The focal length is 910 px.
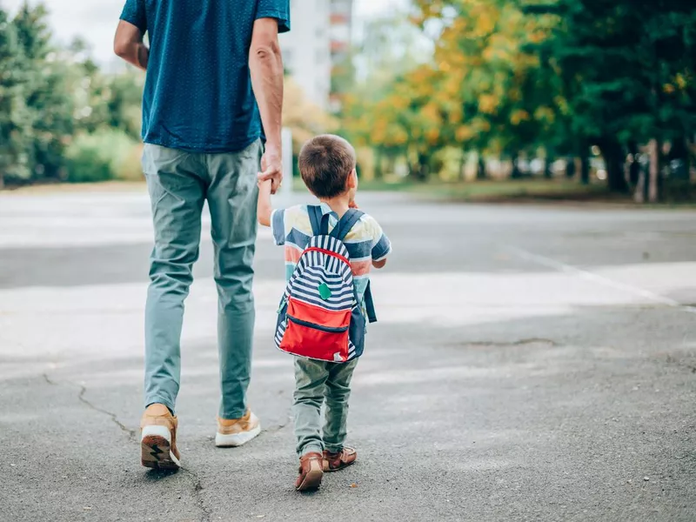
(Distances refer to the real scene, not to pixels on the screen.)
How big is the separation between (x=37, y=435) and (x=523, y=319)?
406 cm

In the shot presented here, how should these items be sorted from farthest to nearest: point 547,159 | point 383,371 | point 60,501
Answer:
1. point 547,159
2. point 383,371
3. point 60,501

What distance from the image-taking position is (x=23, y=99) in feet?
148

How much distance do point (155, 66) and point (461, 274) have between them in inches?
257

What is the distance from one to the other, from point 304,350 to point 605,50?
2341cm

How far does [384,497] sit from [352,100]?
5860 cm

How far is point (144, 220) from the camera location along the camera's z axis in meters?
19.4

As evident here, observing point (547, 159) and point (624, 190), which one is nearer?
point (624, 190)

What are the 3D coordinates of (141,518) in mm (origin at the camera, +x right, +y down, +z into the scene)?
(-659, 820, 2895)

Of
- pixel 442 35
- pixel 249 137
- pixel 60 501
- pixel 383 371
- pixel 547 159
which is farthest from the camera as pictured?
pixel 547 159

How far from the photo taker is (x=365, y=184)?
50.6 meters

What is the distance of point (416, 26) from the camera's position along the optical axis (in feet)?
95.9

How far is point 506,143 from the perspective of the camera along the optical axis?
1240 inches

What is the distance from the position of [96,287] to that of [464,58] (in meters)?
22.5

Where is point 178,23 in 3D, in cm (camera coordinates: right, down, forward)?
(-66, -92, 353)

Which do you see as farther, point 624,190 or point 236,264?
point 624,190

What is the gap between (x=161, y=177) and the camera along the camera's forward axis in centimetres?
356

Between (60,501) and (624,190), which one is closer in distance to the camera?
(60,501)

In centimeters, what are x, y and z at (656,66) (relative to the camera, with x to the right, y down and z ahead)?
(841, -530, 2473)

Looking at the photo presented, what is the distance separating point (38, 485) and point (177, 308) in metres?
0.82

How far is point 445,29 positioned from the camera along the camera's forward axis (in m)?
29.7

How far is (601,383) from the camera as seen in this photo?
189 inches

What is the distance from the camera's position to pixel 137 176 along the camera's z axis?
51.5 m
